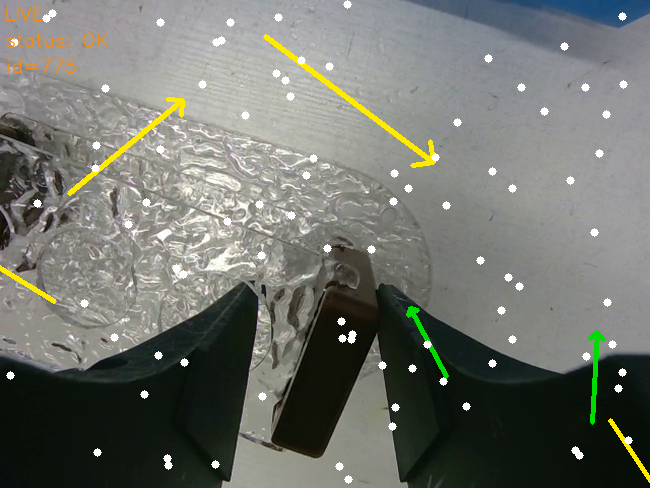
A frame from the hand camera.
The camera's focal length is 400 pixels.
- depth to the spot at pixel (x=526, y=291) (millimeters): 202
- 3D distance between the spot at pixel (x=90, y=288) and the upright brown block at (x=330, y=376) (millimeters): 149
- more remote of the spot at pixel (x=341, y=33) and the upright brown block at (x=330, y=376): spot at pixel (x=341, y=33)
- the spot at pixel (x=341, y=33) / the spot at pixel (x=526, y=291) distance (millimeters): 155
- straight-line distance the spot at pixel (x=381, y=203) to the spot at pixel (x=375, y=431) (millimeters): 128
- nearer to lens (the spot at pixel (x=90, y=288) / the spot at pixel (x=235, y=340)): spot at pixel (x=235, y=340)
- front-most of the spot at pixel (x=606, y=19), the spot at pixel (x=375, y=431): spot at pixel (x=606, y=19)
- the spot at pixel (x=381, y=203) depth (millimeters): 197
